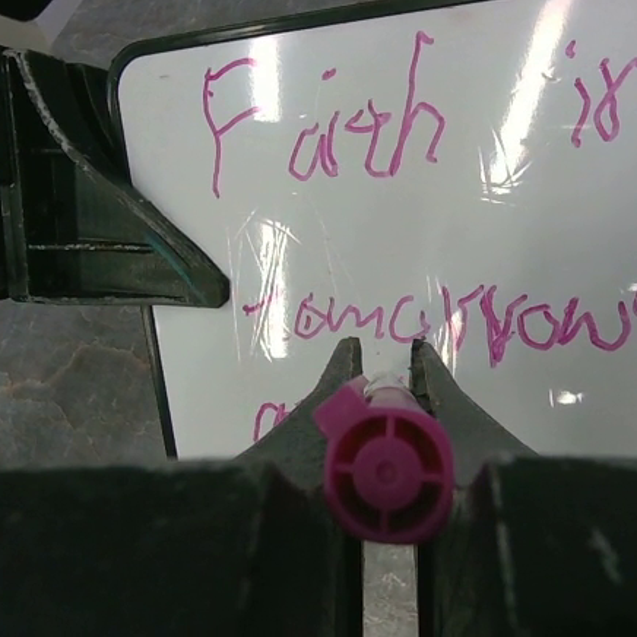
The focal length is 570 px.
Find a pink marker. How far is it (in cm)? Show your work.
Position in the image: (389, 477)
Endpoints: (324, 469), (451, 451)
Apparent span = √((451 − 324)² + (469 − 451)²) = 128 px
Real span ≈ 1.4 cm
Depth = focal length × real span ÷ apparent span = 570 × 1.4 ÷ 128 = 6.2 cm
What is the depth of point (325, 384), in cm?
11.3
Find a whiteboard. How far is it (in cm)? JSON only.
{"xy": [596, 187], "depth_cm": 19.4}
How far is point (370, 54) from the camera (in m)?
0.20
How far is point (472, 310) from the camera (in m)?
0.21
